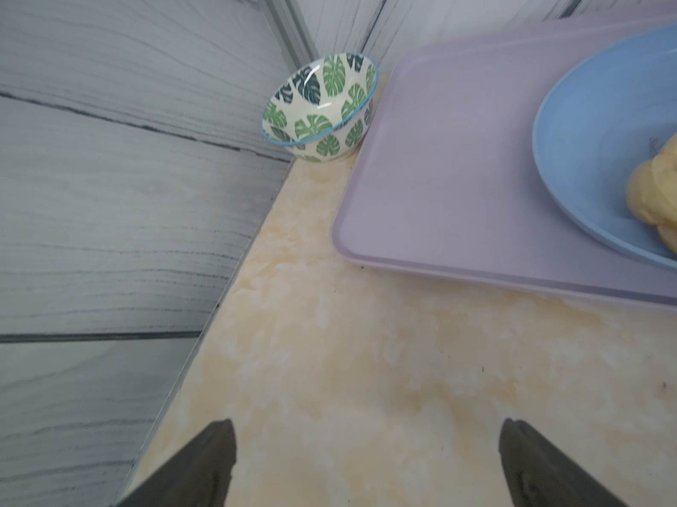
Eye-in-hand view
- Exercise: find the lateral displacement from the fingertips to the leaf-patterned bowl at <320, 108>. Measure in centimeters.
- 4.4 centimeters to the left
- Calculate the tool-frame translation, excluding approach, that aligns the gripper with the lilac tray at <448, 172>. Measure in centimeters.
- 7.6 centimeters to the right and 4.5 centimeters up
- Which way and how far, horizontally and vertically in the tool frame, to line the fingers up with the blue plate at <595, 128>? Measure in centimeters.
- 17.3 centimeters to the right and 7.8 centimeters up
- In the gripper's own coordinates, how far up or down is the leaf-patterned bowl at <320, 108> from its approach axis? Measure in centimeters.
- 9.1 centimeters up
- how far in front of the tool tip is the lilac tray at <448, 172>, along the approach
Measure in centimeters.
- roughly 18.4 centimeters
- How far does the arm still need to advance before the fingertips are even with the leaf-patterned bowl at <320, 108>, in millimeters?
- roughly 322 millimeters
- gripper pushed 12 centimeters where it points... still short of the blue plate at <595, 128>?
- yes
